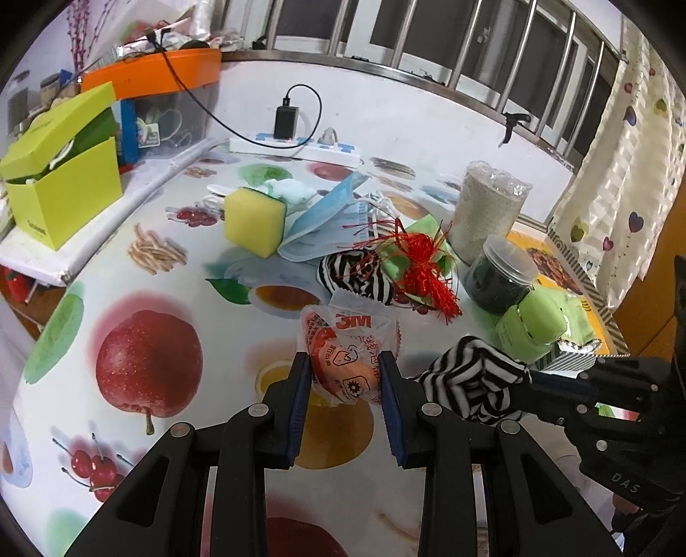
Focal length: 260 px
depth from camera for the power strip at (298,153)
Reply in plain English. From where the picture was taken, the power strip at (298,153) is about 17.2 inches away.
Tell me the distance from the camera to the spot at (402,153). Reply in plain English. The distance between the lens and the spot at (402,153) is 21.6 inches.
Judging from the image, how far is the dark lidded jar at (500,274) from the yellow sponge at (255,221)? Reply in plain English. Taking depth into account, the dark lidded jar at (500,274) and the yellow sponge at (255,221) are 9.2 inches apart.
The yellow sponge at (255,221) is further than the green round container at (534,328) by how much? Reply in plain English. With the green round container at (534,328) set to zero depth, the yellow sponge at (255,221) sits at 1.8 inches.
